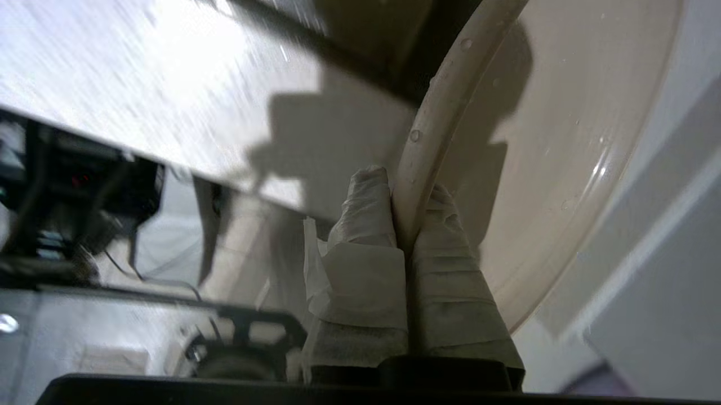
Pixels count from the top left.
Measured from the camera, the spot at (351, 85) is 24.1 centimeters away.
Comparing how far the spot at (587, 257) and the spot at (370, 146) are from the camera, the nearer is the spot at (370, 146).
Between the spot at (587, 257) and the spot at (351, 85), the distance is 29.2 centimeters.
